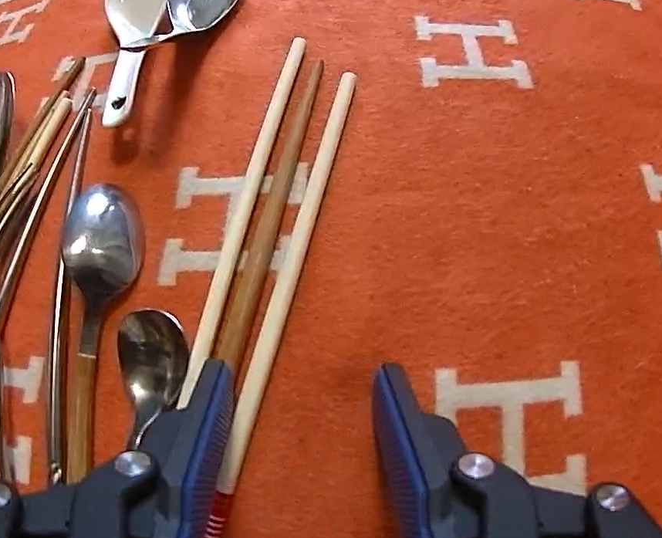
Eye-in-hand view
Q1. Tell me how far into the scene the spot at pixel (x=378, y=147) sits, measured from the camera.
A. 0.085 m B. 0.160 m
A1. B

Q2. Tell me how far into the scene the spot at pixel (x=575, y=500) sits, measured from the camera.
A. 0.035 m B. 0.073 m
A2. B

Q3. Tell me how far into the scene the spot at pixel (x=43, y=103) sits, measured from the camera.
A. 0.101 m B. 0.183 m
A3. B

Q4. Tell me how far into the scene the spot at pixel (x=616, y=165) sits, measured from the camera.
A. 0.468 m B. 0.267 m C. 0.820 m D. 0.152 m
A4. D

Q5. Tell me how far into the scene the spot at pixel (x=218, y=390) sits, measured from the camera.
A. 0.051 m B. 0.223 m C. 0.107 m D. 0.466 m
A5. C

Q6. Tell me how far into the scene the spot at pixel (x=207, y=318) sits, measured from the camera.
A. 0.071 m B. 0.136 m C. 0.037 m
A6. B

